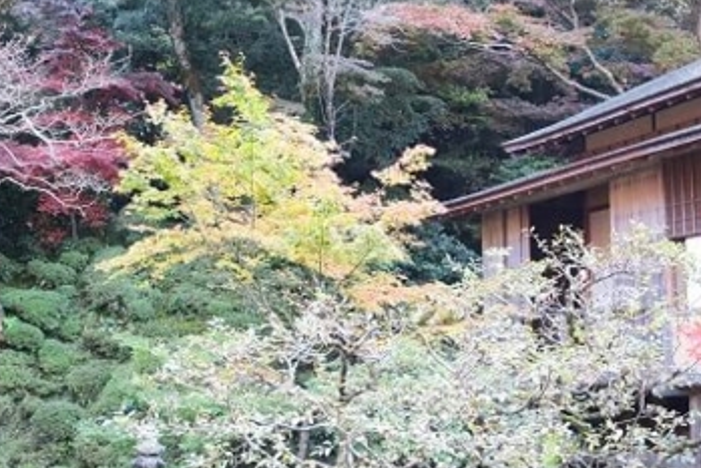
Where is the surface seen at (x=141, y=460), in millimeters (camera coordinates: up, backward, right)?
(-2861, -12762, -2608)

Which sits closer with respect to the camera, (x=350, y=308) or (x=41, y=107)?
(x=350, y=308)

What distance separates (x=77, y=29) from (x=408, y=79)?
6.14 metres

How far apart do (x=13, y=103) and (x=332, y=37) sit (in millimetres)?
6392

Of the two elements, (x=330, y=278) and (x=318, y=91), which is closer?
(x=330, y=278)

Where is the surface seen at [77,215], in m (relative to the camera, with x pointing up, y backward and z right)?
(0.33, -19.83, -5.21)

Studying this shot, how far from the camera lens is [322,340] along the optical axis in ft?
27.2

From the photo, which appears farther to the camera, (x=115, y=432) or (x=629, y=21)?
(x=629, y=21)

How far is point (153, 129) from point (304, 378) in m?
8.69

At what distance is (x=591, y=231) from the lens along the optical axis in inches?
561

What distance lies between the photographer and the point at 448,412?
7.48 meters

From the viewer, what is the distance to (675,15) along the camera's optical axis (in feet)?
65.9

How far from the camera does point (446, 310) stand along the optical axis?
1005 centimetres

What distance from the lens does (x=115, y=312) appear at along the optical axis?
18129 millimetres

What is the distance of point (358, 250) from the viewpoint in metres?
11.9

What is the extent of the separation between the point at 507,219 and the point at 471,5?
19.4 feet

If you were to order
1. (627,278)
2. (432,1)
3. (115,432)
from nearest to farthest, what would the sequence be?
1. (627,278)
2. (115,432)
3. (432,1)

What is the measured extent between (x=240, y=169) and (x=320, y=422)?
5.12 m

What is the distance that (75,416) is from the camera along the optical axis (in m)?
15.7

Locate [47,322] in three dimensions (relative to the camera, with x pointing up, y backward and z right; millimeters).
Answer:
(-1550, -17848, -5228)

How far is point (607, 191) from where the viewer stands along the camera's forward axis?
1381cm

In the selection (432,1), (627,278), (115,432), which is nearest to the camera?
(627,278)

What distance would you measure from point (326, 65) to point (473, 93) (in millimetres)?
3640
